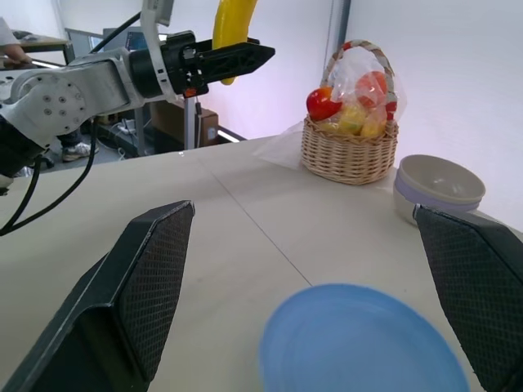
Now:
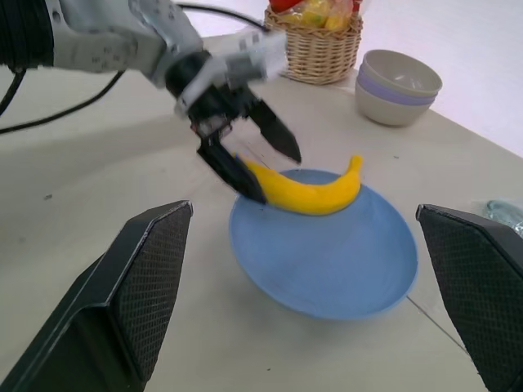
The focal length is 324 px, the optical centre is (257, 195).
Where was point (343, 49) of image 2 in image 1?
[380, 153]
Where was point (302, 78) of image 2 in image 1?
[341, 180]
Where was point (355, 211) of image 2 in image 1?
[395, 331]
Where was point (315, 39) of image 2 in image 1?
[352, 145]
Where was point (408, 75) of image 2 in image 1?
[448, 179]
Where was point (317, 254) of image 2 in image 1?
[352, 381]
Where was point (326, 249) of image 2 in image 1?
[362, 375]
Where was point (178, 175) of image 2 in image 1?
[215, 281]
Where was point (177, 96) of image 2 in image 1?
moved
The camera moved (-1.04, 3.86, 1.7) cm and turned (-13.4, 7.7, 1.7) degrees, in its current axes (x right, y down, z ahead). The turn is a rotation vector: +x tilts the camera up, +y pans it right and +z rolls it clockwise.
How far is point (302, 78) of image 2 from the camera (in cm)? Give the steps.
In image 1: (341, 180)
Lens distortion: small
With the camera's turn undone = (341, 180) rotated by (13.4, -7.7, -1.7) degrees = (296, 101)
Disparity in y = 101 - 78 = 23 px
Pixels from centre = 101 - 195 = -94 px
Depth = (focal length * move down - pixels from centre * move ahead) / disparity = (324 * 3.86 - (-94) * 1.7) / 23 = (1250.64 - (-159.8)) / 23 = 1410.44 / 23 = 61.3 cm
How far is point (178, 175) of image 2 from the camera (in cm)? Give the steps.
In image 1: (215, 281)
Lens distortion: small
With the camera's turn undone = (215, 281) rotated by (13.4, -7.7, -1.7) degrees = (173, 206)
Disparity in y = 206 - 175 = 31 px
Pixels from centre = 206 - 195 = 11 px
Depth = (focal length * move down - pixels from centre * move ahead) / disparity = (324 * 3.86 - 11 * 1.7) / 31 = (1250.64 - 18.7) / 31 = 1231.94 / 31 = 39.7 cm
